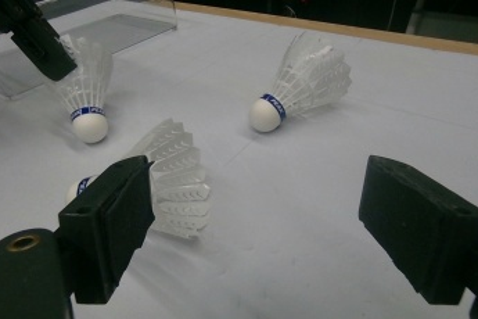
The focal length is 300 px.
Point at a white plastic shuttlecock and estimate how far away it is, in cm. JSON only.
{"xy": [180, 190], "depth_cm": 16.7}
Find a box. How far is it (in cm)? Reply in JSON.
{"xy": [115, 22], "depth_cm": 36.6}
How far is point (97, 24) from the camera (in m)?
0.35
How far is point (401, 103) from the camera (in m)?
0.26
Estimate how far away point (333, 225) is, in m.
0.17
